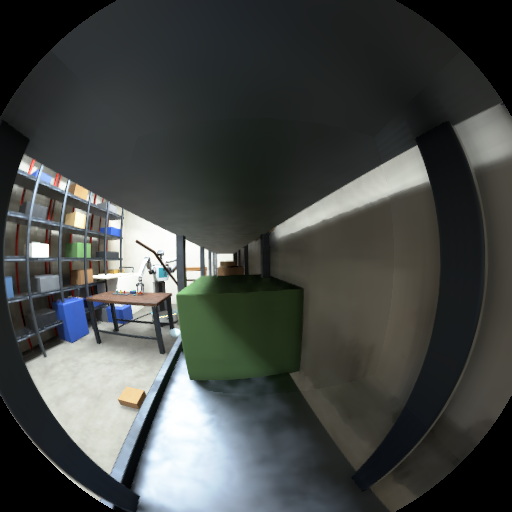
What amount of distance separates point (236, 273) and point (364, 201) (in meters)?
2.12

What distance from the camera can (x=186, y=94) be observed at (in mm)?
79

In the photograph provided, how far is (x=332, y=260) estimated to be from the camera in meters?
0.38

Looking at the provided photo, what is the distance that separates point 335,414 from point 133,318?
431.9cm

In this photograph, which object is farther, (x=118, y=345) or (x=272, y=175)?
(x=118, y=345)

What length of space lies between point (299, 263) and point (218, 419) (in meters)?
0.53

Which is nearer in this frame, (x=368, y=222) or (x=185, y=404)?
(x=368, y=222)

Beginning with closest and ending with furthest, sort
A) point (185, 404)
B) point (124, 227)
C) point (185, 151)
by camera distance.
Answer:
point (185, 151)
point (185, 404)
point (124, 227)

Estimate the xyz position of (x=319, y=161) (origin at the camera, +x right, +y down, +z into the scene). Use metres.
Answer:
(0.078, -0.116, 0.184)

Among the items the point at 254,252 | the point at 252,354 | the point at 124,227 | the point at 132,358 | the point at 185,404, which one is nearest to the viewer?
the point at 185,404

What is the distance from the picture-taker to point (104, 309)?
264.9 centimetres

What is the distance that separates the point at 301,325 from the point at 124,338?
10.340 ft

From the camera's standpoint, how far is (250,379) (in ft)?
1.60

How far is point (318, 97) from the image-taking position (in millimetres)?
86

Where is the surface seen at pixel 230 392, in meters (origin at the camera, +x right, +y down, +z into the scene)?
(-0.078, 0.416, 0.418)

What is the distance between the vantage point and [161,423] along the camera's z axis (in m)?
0.25

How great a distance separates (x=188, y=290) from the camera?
52.6 cm

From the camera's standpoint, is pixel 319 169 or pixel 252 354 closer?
pixel 319 169

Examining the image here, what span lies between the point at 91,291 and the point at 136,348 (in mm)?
2262

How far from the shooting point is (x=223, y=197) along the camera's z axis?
1.039 feet

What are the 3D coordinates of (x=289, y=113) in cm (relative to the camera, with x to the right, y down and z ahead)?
(2.7, -11.5, 10.8)

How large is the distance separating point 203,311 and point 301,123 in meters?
0.49

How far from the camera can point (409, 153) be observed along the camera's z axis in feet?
0.48
